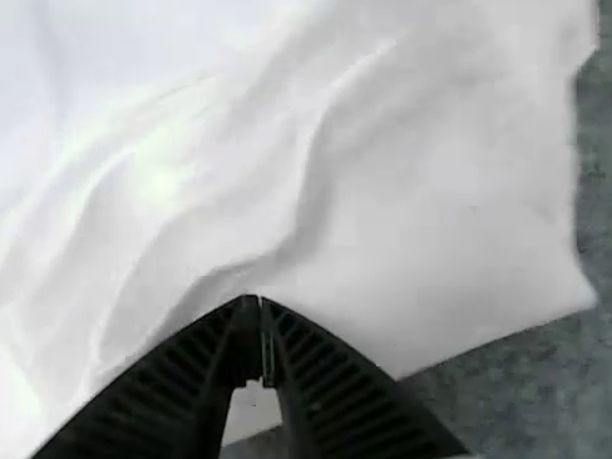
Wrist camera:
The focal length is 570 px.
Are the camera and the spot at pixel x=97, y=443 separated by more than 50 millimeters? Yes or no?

yes

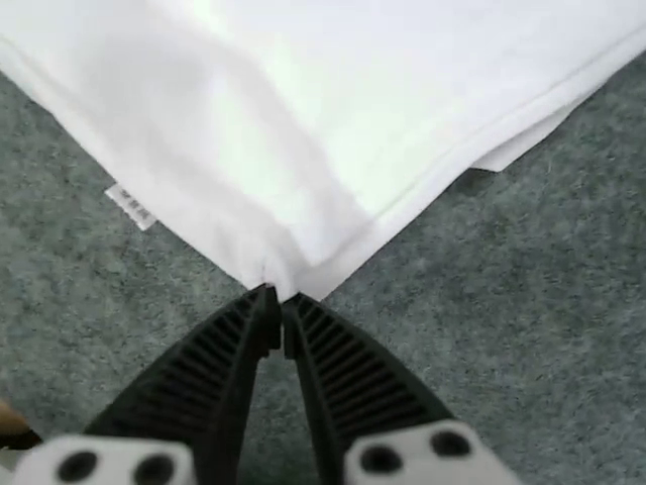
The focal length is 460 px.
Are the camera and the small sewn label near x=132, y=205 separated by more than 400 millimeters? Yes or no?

no

